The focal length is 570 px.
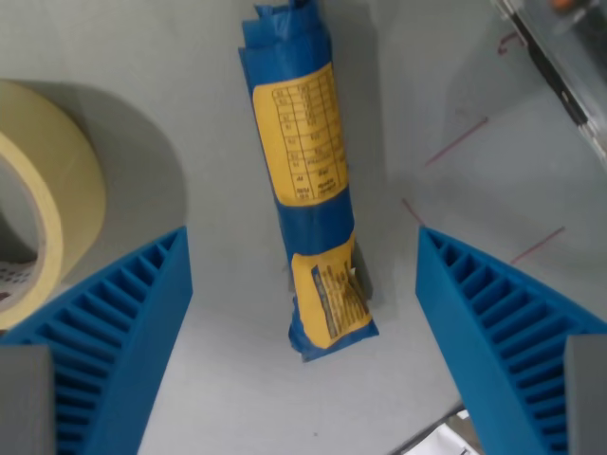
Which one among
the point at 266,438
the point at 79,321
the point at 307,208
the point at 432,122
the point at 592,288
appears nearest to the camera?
the point at 79,321

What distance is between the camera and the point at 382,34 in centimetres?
23.3

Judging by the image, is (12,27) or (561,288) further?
(561,288)

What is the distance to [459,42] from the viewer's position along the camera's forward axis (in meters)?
0.23

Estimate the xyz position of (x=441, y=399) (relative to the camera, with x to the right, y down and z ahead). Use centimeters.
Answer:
(7.1, 8.8, 30.4)

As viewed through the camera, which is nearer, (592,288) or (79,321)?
(79,321)

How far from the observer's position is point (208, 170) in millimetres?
256

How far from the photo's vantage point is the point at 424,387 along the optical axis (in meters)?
0.30

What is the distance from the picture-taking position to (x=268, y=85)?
213 millimetres

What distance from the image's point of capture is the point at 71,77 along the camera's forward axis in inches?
9.48

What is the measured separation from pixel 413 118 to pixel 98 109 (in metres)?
0.14

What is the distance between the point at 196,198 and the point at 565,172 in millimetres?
165

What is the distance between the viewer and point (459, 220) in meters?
0.27

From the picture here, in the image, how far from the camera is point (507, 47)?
0.770 ft

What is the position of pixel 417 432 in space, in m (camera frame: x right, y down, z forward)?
(0.060, 0.108, 0.313)

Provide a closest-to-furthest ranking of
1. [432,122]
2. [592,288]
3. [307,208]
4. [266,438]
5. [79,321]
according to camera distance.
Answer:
[79,321] < [307,208] < [432,122] < [592,288] < [266,438]

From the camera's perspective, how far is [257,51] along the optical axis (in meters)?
0.21

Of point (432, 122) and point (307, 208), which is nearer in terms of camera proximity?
point (307, 208)

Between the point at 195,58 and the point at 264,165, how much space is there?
5.3 cm

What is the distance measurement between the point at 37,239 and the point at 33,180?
0.225 feet

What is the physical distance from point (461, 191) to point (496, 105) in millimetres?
40

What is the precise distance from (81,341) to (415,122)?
0.586ft

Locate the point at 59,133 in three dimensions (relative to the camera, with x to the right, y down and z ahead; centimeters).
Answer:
(-9.8, -4.0, 23.0)
